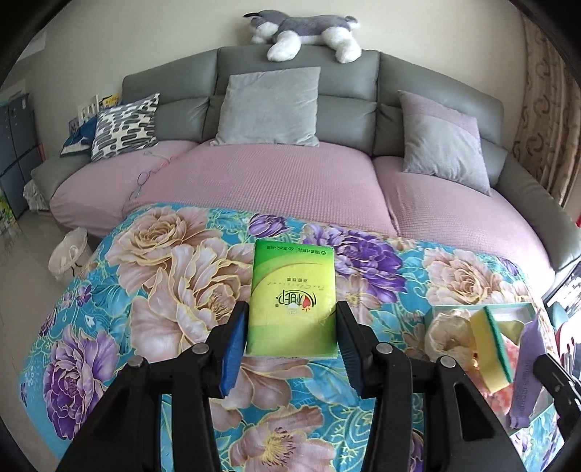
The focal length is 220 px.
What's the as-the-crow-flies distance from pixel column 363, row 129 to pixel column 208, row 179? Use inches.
About 26.0 inches
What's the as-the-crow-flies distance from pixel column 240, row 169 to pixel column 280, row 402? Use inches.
About 22.1 inches
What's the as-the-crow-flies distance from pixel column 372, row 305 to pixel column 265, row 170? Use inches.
About 17.6 inches
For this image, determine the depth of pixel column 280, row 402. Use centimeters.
About 20.6 centimeters
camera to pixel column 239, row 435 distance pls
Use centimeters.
About 17.5 centimeters
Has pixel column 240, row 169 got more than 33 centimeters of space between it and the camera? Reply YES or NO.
YES
